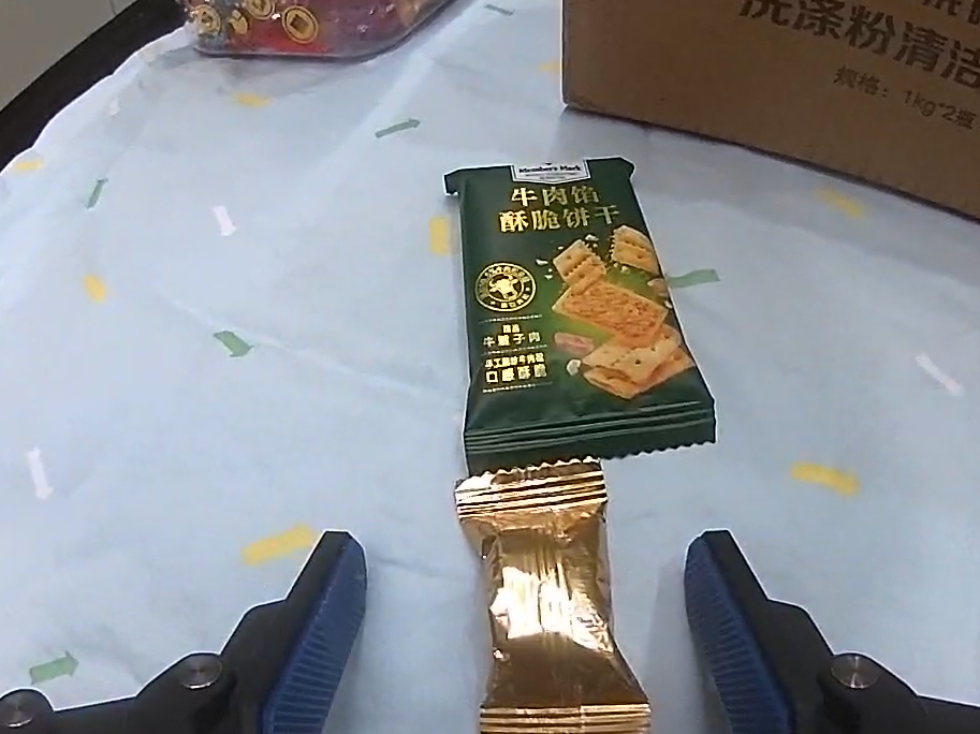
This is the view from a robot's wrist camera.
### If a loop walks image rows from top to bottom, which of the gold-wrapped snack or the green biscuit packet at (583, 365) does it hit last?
the gold-wrapped snack

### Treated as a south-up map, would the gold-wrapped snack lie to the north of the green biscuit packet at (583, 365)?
yes

